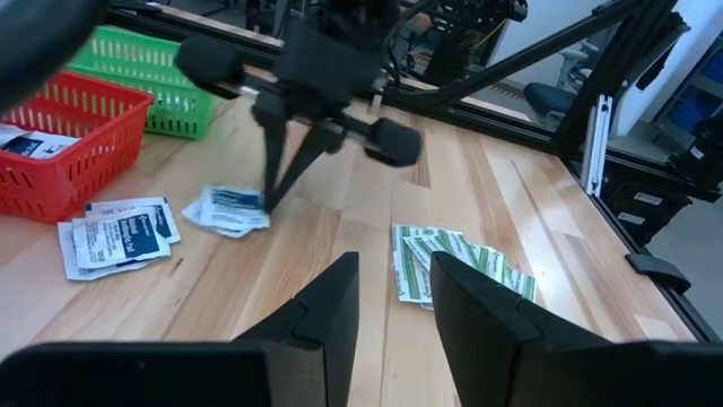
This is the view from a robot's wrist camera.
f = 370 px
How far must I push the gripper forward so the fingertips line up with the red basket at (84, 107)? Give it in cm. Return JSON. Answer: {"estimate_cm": 19.8}
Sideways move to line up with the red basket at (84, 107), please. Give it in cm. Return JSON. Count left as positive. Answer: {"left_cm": 23.2}
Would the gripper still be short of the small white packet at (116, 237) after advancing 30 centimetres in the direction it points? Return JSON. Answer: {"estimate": false}
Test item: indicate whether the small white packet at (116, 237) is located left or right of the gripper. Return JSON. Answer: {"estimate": "left"}
